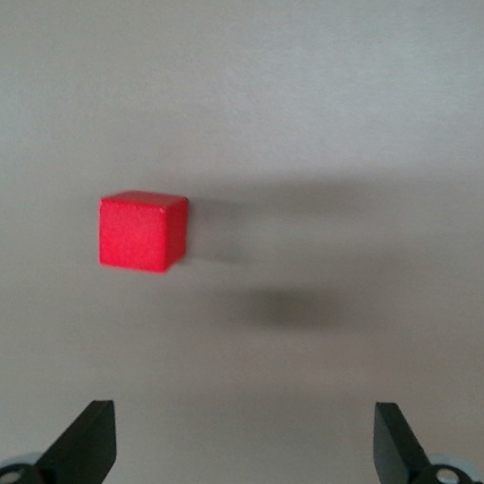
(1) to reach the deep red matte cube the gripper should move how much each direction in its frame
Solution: Left: 8.2cm / up: 6.4cm / forward: 15.1cm.
